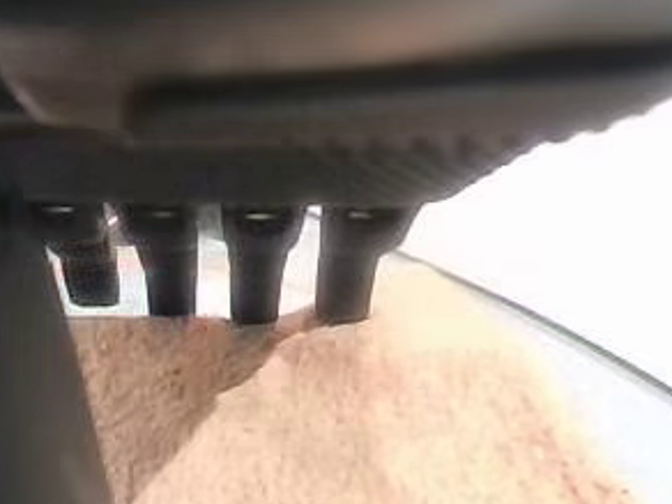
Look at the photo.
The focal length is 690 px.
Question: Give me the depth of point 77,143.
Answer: 0.062 metres

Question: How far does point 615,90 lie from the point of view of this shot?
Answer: 0.063 metres

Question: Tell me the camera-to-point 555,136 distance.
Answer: 0.069 metres

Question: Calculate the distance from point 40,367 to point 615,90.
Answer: 0.053 metres

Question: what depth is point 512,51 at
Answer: 0.058 metres

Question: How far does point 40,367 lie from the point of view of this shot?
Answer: 0.061 metres

